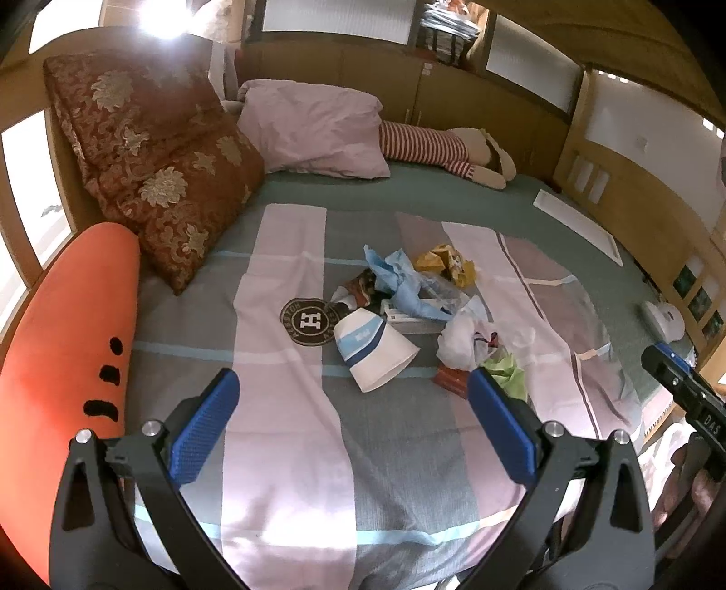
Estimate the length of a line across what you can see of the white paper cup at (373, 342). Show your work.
Real size ~ 7.2 cm
Endpoints: (348, 366), (392, 326)
Size in pixels = sqrt((392 - 348)**2 + (366 - 326)**2) = 59 px
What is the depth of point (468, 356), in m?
0.281
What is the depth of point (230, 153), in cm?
46.2
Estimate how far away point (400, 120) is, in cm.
116.5
